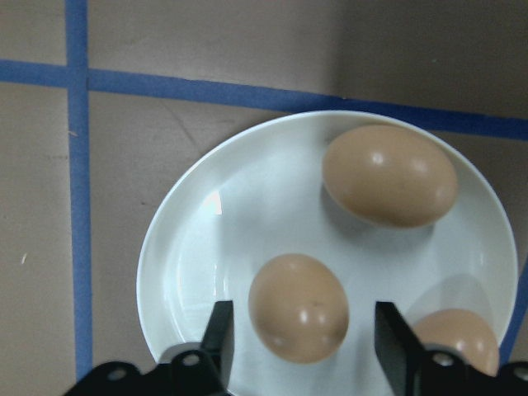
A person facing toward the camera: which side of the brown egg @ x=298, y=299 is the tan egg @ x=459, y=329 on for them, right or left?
left

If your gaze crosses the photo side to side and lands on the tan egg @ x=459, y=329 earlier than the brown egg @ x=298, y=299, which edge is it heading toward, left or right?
left

